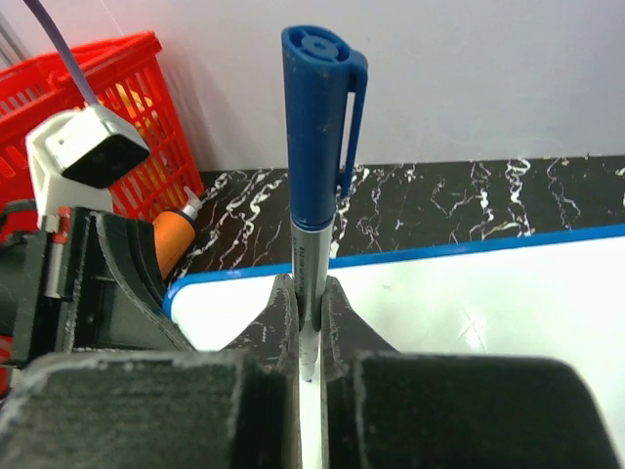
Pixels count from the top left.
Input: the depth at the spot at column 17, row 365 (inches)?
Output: Approximately 7.5 inches.
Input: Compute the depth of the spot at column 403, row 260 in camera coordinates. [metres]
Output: Approximately 0.197 metres.
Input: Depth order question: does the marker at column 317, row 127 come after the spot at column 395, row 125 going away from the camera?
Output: No.
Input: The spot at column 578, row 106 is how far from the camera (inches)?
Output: Approximately 16.5 inches.
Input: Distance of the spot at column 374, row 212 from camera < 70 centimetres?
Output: Yes.
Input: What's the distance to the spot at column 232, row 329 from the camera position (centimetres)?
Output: Approximately 21.2 centimetres.
